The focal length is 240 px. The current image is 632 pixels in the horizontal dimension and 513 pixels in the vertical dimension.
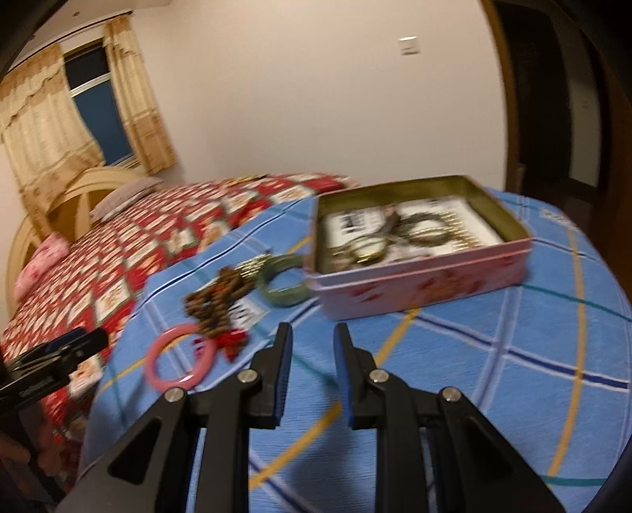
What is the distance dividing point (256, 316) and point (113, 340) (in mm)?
238

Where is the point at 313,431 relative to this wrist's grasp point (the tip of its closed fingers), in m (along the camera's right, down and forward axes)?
(0.002, 0.063, -0.004)

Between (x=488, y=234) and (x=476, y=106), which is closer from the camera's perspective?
(x=488, y=234)

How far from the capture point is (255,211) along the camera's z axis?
0.45 metres

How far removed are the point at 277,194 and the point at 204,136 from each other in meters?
2.12

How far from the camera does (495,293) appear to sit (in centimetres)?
16.4

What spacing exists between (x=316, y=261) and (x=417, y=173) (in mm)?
1257

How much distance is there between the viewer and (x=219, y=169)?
7.119ft

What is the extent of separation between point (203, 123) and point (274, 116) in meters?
0.95

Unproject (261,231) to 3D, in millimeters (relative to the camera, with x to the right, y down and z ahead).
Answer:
(-66, -53, 331)

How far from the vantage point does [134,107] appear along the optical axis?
1.32 meters

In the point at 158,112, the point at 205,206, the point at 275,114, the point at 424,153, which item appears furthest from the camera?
the point at 158,112

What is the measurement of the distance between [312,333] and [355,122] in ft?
4.47

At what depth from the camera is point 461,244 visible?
0.21m

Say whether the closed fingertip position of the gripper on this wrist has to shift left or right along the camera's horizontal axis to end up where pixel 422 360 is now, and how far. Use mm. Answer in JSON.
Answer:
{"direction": "right", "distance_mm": 77}

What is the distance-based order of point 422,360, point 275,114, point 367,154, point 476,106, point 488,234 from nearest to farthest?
1. point 422,360
2. point 488,234
3. point 476,106
4. point 367,154
5. point 275,114

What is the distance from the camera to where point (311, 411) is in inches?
5.40

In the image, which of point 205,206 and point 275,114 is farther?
point 275,114

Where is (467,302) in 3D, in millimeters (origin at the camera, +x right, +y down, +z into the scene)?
(132, 27, 169)

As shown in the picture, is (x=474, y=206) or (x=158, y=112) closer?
(x=474, y=206)

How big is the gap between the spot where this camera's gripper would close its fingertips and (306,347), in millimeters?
57

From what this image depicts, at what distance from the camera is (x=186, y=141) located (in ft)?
6.16

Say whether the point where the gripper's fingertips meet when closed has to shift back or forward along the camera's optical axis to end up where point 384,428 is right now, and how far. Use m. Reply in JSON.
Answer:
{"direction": "back", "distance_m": 0.076}

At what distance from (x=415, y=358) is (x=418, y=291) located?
5.2 cm

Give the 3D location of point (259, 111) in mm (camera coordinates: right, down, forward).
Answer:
(-362, -1159, 1472)

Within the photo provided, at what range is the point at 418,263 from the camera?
0.519 ft

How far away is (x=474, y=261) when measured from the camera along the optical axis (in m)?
0.15
